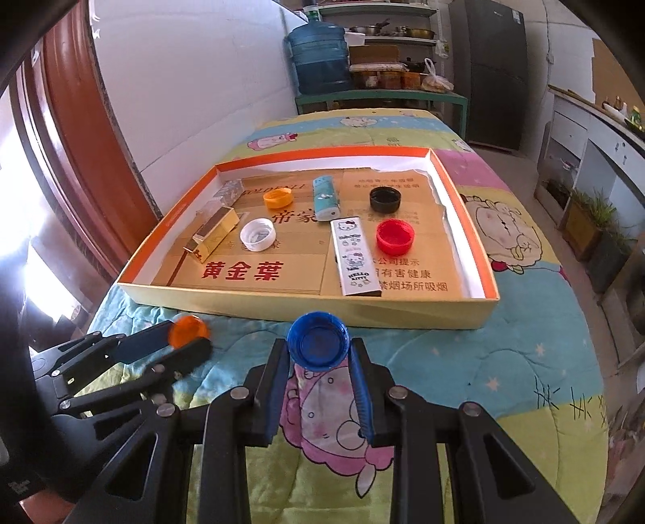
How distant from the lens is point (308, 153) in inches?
11.29

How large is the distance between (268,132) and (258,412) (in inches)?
24.59

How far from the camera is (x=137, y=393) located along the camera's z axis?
0.285 ft

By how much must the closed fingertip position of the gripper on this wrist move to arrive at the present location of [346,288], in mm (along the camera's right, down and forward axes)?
(16, -32, 30)

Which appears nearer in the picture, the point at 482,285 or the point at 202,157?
the point at 482,285

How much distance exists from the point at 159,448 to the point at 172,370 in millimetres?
82

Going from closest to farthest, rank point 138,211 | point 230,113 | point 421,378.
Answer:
point 421,378
point 138,211
point 230,113

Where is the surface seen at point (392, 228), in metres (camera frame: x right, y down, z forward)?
(0.058, -0.043, 0.192)

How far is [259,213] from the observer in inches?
9.73

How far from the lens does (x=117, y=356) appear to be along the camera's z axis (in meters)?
0.122

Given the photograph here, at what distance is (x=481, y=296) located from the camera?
13.3 centimetres

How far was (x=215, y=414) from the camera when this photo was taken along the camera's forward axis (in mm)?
65

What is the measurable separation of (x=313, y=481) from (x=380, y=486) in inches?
1.37

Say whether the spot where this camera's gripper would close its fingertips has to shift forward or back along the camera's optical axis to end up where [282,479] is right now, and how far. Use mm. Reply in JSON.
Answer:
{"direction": "back", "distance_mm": 30}

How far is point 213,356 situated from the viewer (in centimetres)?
15.5

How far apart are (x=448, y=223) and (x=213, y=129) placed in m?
0.505

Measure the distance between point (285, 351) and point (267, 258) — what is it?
0.110 meters

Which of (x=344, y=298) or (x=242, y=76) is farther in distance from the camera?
(x=242, y=76)

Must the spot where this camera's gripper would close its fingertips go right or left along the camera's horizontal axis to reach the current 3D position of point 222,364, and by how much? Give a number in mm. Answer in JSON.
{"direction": "left", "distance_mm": 66}

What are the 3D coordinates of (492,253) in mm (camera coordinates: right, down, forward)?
(149, -25, 175)

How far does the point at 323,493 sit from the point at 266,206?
0.255 m

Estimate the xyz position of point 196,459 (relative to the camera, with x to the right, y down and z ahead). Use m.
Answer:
(-0.072, 0.103, 0.103)

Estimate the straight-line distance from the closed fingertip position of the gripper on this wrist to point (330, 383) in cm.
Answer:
2.2

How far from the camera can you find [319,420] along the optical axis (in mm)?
120

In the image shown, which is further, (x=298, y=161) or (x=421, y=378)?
(x=298, y=161)

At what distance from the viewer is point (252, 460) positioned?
107mm

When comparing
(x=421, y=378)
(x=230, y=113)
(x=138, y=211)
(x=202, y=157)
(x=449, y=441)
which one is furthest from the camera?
(x=230, y=113)
